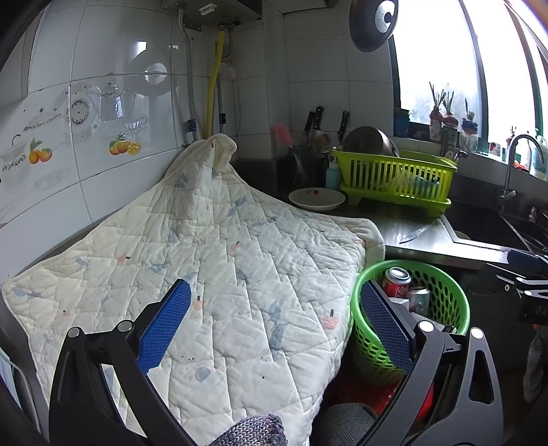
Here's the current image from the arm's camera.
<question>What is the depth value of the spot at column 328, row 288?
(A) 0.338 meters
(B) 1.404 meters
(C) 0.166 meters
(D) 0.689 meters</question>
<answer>(A) 0.338 meters</answer>
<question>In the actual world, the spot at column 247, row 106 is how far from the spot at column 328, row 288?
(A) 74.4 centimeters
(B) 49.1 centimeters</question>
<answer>(A) 74.4 centimeters</answer>
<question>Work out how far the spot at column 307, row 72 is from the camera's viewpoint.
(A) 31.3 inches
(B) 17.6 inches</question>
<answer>(A) 31.3 inches</answer>
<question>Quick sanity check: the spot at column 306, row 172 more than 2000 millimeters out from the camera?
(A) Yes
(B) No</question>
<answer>(B) No</answer>
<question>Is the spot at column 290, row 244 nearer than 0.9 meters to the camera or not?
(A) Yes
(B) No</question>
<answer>(A) Yes</answer>
